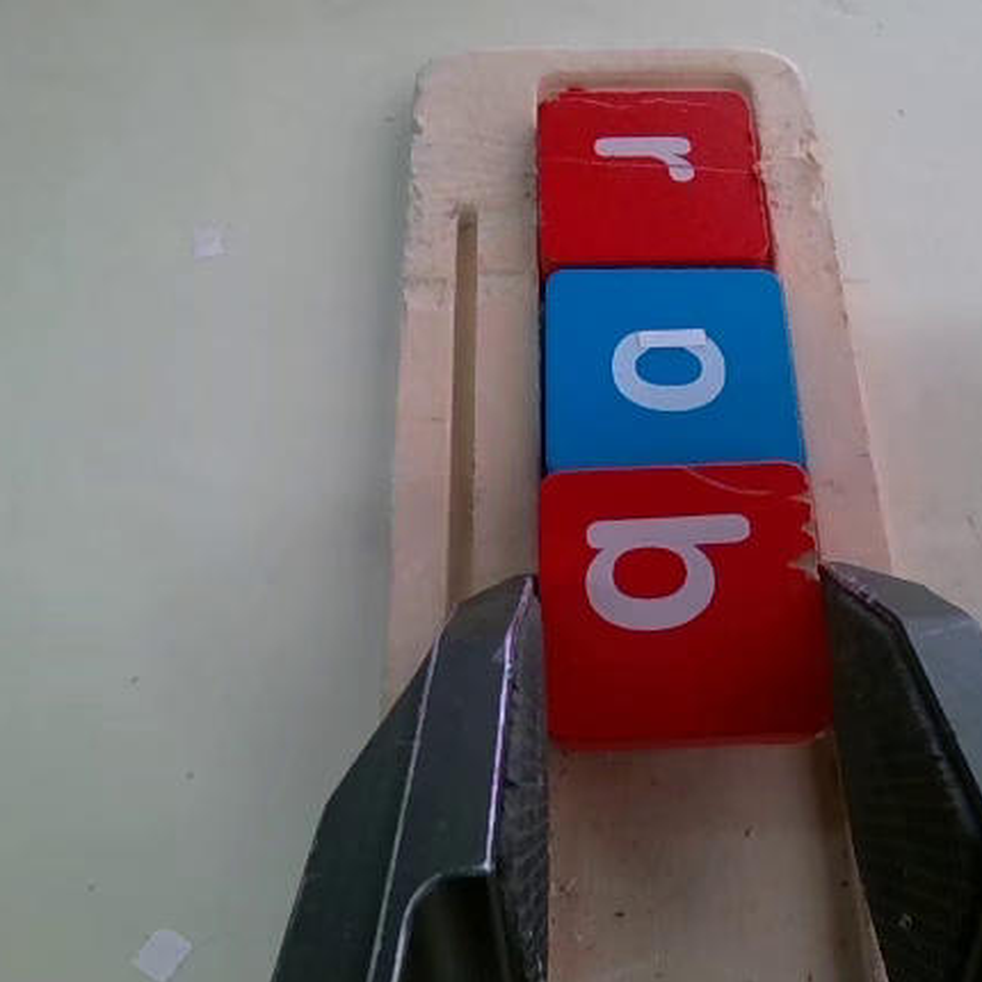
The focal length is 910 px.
the red tile at pixel 647,172 grasp width (centimeters)	3.0
the red tile at pixel 647,172 distance from lens (centimeters)	12.6
the blue tile at pixel 667,364 camera range (centimeters)	11.4
